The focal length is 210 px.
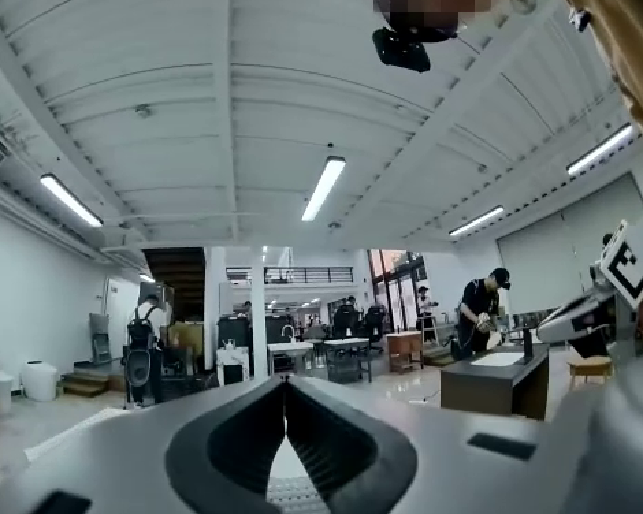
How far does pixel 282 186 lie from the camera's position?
2545mm

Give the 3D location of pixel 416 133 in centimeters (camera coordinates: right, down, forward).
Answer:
(98.4, -123.5, 191.1)

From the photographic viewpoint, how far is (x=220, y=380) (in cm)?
221.4

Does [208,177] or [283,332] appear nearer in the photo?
[208,177]

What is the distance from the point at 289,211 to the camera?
10.177ft

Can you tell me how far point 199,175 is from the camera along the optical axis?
6.707 feet

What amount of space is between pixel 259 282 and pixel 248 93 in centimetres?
267.4

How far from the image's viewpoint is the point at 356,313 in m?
4.213

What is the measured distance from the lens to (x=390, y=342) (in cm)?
384.3

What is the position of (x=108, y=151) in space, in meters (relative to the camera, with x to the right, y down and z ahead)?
(-2.075, -1.175, 1.310)

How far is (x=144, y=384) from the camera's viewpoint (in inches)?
64.78

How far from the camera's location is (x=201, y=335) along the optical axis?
2.816 meters

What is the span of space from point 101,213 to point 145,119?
1.943 meters

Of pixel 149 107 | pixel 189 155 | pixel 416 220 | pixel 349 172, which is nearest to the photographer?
pixel 149 107

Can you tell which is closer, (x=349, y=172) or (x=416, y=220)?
(x=349, y=172)

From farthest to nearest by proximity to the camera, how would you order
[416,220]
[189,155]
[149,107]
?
[416,220] > [189,155] > [149,107]

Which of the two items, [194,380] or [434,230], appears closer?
[194,380]

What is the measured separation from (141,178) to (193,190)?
66.5cm

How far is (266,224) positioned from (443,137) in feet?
9.047

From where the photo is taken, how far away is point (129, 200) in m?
2.051

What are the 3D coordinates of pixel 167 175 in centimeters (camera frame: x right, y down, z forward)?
(-171.7, -99.5, 190.2)

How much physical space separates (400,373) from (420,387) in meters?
0.842

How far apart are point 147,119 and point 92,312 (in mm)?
3941
